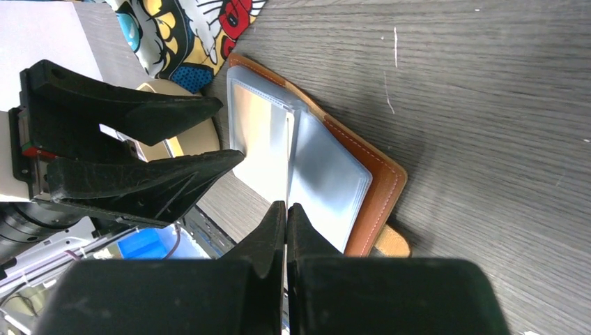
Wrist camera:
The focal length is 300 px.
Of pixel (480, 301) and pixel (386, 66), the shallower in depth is pixel (480, 301).
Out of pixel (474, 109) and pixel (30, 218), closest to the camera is pixel (474, 109).
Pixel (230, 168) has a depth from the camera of 23.5 cm.
